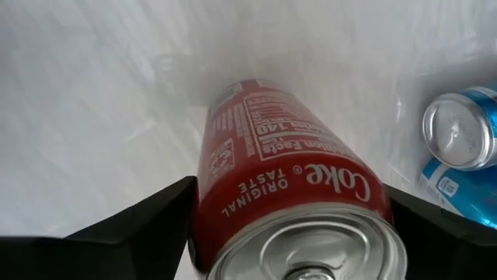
[request] What's the horizontal offset of the blue can located at (463, 190) from the tool tip in this view in inches?
[reply] Right 5 inches
[request] Find the depth of the blue can located at (463, 190). Report lengths in inches.
[reply] 7 inches
